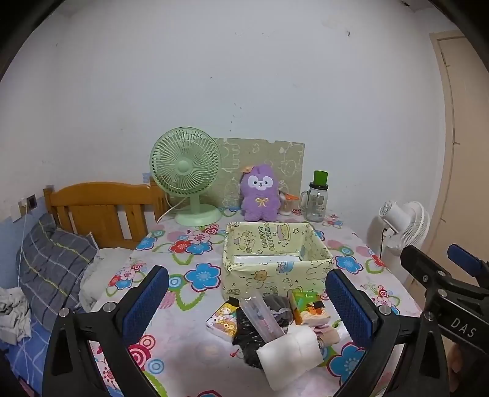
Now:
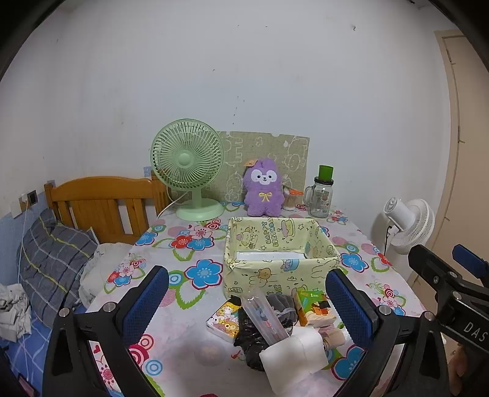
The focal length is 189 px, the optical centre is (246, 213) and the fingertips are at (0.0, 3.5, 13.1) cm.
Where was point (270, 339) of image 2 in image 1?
[266, 337]
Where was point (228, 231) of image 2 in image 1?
[226, 236]
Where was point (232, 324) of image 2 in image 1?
[230, 324]
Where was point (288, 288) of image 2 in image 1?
[284, 289]
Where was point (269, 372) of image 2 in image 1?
[266, 369]
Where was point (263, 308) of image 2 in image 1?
[260, 308]
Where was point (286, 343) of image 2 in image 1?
[282, 340]
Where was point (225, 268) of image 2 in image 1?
[223, 271]
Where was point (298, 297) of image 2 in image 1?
[294, 298]
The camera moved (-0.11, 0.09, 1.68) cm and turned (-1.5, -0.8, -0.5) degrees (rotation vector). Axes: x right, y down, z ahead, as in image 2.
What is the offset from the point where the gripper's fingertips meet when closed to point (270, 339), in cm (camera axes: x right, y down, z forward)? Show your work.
Same point in image 1: (266, 337)
Lens distortion: too large to triangulate
Depth by eye ≈ 20.6 cm
Right of the camera ≈ 3.1 cm
Down from the camera ≈ 16.6 cm
From the fingertips = (right, down, depth) - fingertips = (3.1, 16.6, 20.6) - (0.0, 3.5, 13.1) = (3.1, 13.1, 7.5) cm
Between the fingers? no
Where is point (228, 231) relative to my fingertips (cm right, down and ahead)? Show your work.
Same point in image 1: (226, 236)
Lens distortion: small
With the camera's turn undone = (226, 236) rotated by (1.5, 0.8, 0.5) degrees = (229, 231)
Parallax in x = 229 - 228 = 1 px, too small to triangulate
Depth by eye ≈ 35.0 cm
Right of the camera = (x - centre x) · depth / focal length = (228 - 246) · 35.0 / 189 = -3.3 cm
Down from the camera = (y - centre y) · depth / focal length = (231 - 213) · 35.0 / 189 = 3.3 cm
From the fingertips = (right, down, depth) - fingertips = (-3.3, 3.3, 35.0) - (0.0, 3.5, 13.1) = (-3.3, -0.2, 21.9) cm
Between the fingers? no
